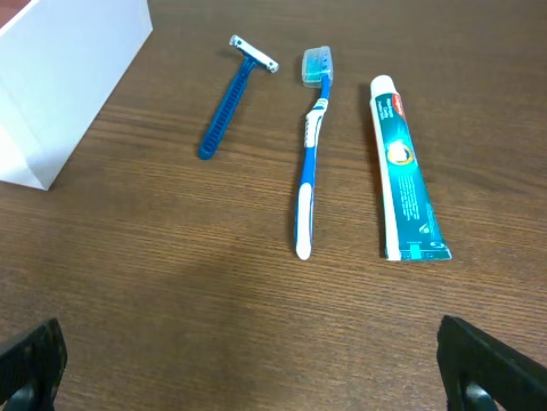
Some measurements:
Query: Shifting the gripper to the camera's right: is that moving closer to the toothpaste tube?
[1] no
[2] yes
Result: 2
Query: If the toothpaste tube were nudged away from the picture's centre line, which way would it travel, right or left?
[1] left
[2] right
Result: 2
